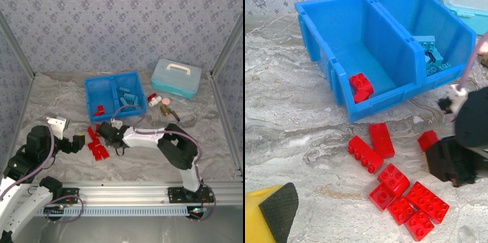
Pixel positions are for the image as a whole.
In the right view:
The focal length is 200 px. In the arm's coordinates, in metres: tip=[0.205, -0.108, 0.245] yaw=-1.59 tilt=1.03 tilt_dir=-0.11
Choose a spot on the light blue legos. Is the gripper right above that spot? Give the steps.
Light blue legos: at (433, 53)
Spot straight below the gripper: (368, 233)
Offset right in the image ≈ 0.132 m
Offset up in the image ≈ 0.377 m
Image right, in the arm's axes = (cos(yaw), sin(yaw)) = (cos(-1.59), sin(-1.59)) = (-0.019, -1.000)
Image up, in the arm's axes = (-sin(yaw), cos(yaw)) = (1.000, -0.019)
Move = offset right × image right + offset up × image up = 0.132 × (-0.019, -1.000) + 0.377 × (1.000, -0.019) = (0.374, -0.139) m
Goal = tip + move = (0.205, -0.108) + (0.374, -0.139) = (0.579, -0.247) m
Length of the move = √(0.374² + (-0.139)²) = 0.399 m
Lined up (within 0.02 m)? 0.399 ≥ 0.02, so no
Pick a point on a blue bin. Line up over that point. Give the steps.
Blue bin: at (392, 98)
Spot straight below the gripper: (368, 233)
Offset right in the image ≈ 0.028 m
Offset up in the image ≈ 0.215 m
Image right, in the arm's axes = (cos(yaw), sin(yaw)) = (cos(-1.59), sin(-1.59)) = (-0.019, -1.000)
Image up, in the arm's axes = (-sin(yaw), cos(yaw)) = (1.000, -0.019)
Move = offset right × image right + offset up × image up = 0.028 × (-0.019, -1.000) + 0.215 × (1.000, -0.019) = (0.214, -0.032) m
Goal = tip + move = (0.205, -0.108) + (0.214, -0.032) = (0.419, -0.140) m
Length of the move = √(0.214² + (-0.032)²) = 0.216 m
Lined up already (within 0.02 m)? 0.216 ≥ 0.02, so no
